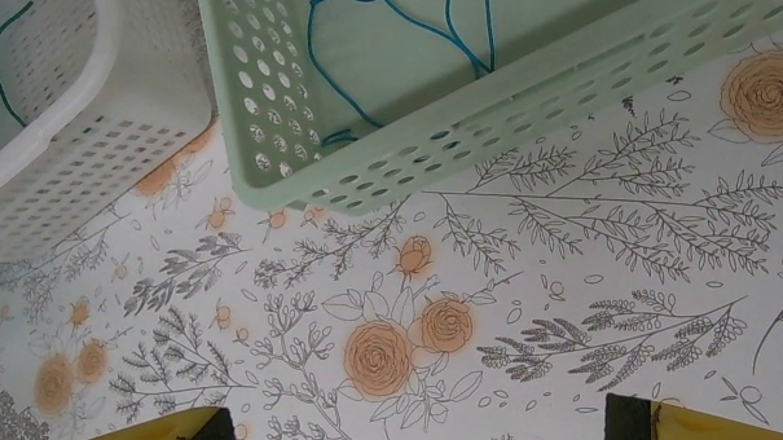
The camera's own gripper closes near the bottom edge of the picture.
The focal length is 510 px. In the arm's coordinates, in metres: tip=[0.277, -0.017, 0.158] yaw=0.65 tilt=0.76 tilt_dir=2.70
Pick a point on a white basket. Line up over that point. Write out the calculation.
White basket: pixel (101, 79)
Going straight down, the gripper lands at: (553, 380)
Offset right in the picture ≈ -0.170 m
Offset up in the picture ≈ 0.134 m
Picture right, in the arm's axes = (cos(yaw), sin(yaw)) = (cos(0.65), sin(0.65)) = (0.796, 0.605)
Picture up, in the arm's axes = (-sin(yaw), cos(yaw)) = (-0.605, 0.796)
Move = offset right × picture right + offset up × picture up = -0.170 × (0.796, 0.605) + 0.134 × (-0.605, 0.796) = (-0.216, 0.004) m
Goal = tip + move = (0.277, -0.017) + (-0.216, 0.004) = (0.061, -0.013) m
Distance to move = √((-0.216)² + 0.004²) = 0.216 m
Lined up to begin with (within 0.02 m)? 0.216 ≥ 0.02, so no
